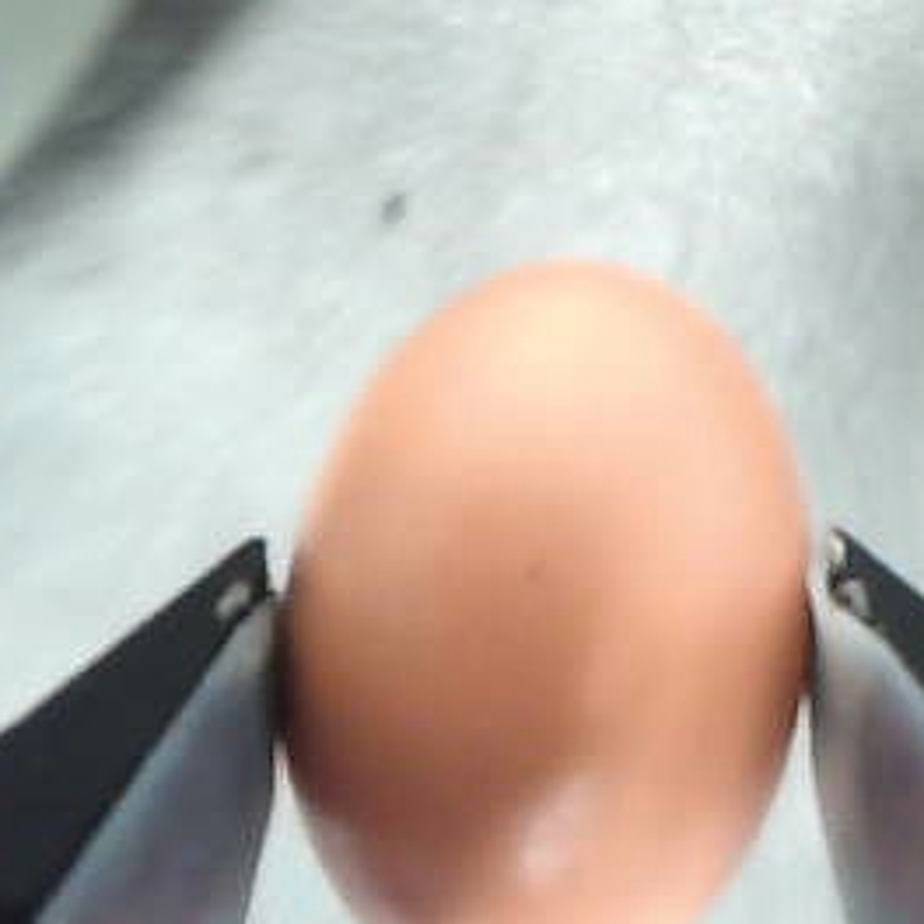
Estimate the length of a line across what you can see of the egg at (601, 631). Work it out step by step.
Physical span ≈ 4.0 cm
Edge pixels: (285, 631), (806, 631)
Span in pixels = 806 - 285 = 521 px
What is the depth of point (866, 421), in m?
0.236
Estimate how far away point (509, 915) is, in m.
0.110
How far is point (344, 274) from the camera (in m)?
0.249
